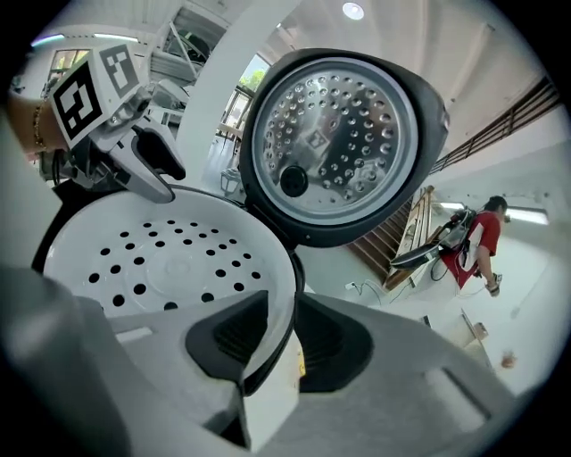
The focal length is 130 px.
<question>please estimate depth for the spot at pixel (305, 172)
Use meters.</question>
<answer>0.2 meters</answer>
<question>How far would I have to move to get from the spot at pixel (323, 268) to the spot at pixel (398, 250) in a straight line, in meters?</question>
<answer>1.8 meters</answer>
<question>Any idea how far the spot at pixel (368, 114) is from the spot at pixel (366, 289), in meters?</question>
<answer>2.0 meters</answer>
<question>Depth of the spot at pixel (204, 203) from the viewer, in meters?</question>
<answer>0.2 meters</answer>
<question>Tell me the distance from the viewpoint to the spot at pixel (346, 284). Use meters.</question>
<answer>1.4 meters</answer>
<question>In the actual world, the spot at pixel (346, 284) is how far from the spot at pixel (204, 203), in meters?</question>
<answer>1.7 meters</answer>
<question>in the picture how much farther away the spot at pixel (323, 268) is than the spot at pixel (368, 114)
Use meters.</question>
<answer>1.4 meters</answer>
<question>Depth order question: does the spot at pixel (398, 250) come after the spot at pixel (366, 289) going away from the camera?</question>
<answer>yes</answer>
